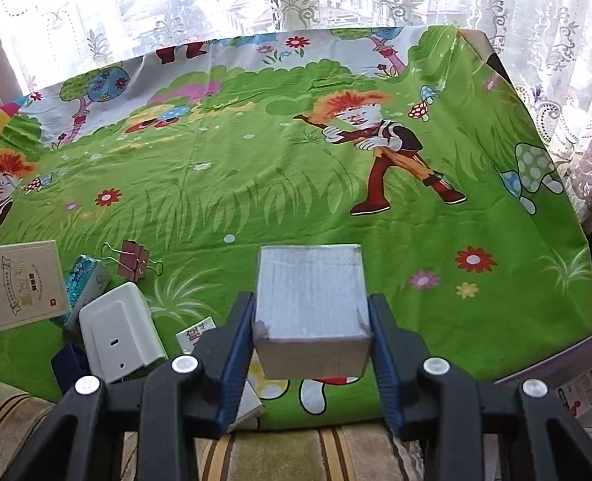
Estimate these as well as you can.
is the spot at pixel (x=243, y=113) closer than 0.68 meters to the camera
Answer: yes
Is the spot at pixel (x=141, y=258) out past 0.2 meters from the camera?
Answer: yes
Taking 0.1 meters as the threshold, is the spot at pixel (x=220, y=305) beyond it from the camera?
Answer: yes
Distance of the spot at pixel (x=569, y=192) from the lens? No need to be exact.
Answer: about 0.84 meters
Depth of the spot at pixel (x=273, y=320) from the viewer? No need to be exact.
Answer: about 0.11 meters
